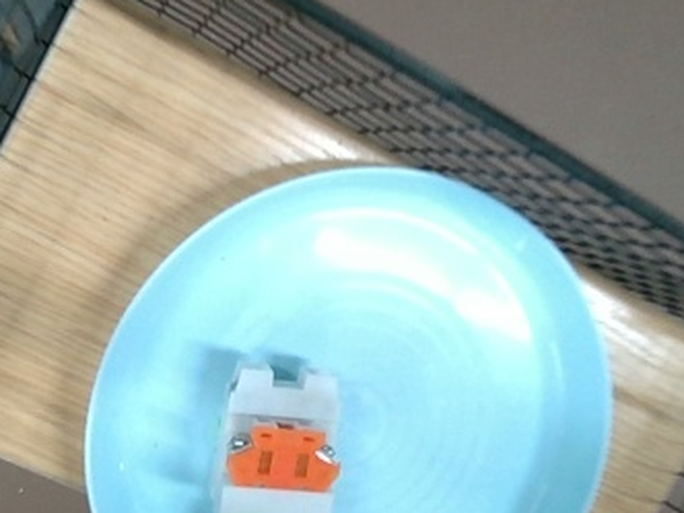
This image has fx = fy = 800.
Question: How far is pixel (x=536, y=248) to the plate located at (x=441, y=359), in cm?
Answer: about 5.1 centimeters

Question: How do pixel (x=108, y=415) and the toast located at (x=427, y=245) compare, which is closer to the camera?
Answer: toast not found

